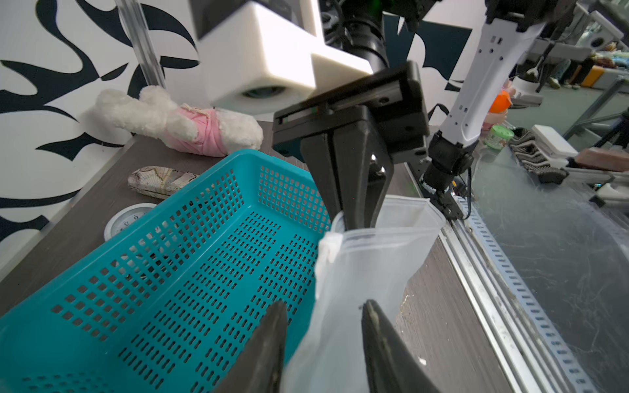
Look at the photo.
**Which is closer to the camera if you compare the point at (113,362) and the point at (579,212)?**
The point at (113,362)

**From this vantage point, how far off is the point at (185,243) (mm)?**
~335 millimeters

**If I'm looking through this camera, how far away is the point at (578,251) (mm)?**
~483 millimeters

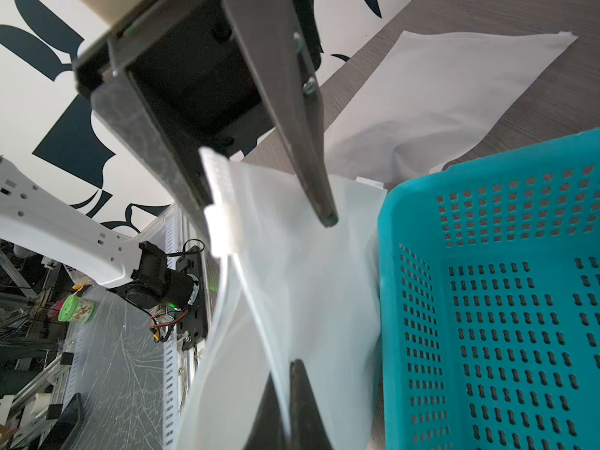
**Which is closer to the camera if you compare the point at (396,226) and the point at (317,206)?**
The point at (317,206)

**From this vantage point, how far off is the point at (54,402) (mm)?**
~612 millimeters

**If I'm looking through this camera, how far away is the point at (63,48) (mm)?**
~439 millimeters

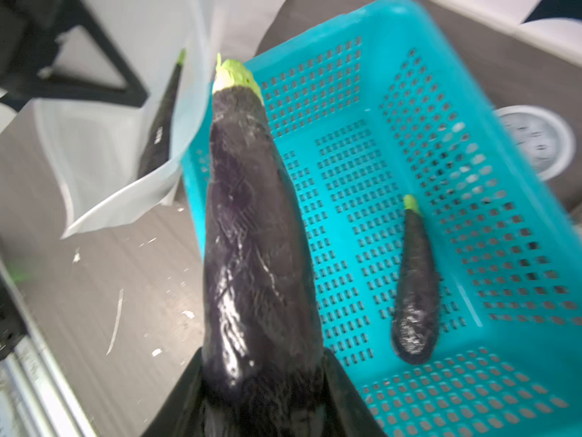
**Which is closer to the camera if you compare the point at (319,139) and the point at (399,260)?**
The point at (399,260)

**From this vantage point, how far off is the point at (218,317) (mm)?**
~66 millimeters

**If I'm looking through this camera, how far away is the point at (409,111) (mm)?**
~274 millimeters

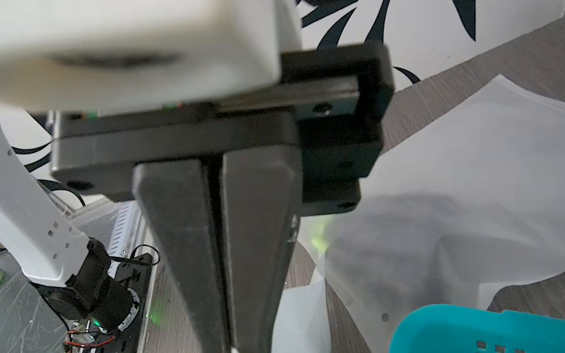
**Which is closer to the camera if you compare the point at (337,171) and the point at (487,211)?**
The point at (337,171)

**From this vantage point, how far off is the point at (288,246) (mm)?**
~95 millimeters

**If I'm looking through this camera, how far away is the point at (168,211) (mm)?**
~95 millimeters

